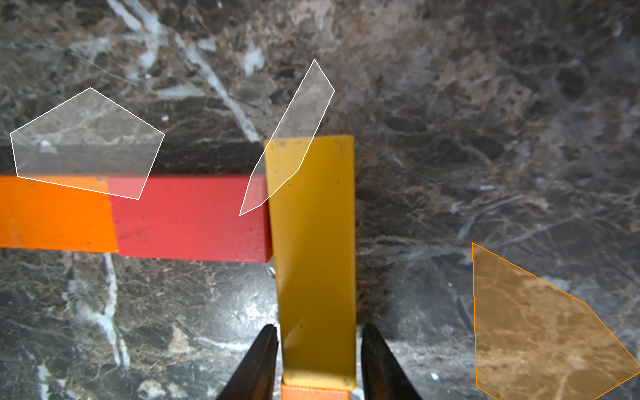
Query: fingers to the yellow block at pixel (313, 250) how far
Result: approx. 4.0 centimetres
